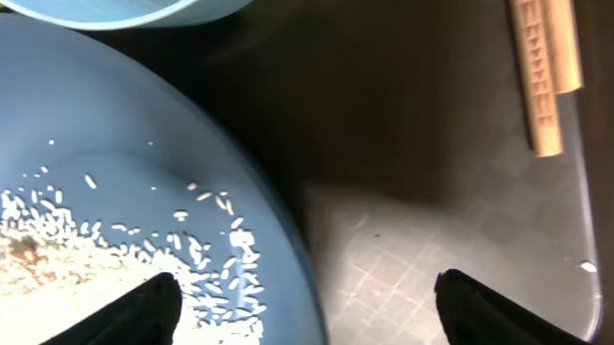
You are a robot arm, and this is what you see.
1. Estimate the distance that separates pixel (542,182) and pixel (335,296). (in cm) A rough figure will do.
9 centimetres
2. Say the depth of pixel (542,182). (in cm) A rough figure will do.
11 centimetres
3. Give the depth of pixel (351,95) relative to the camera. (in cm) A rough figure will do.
12 centimetres
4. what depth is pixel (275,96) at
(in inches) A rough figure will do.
5 inches
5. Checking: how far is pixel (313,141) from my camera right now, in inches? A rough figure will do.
5 inches
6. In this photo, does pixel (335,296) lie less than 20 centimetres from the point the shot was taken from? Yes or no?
Yes
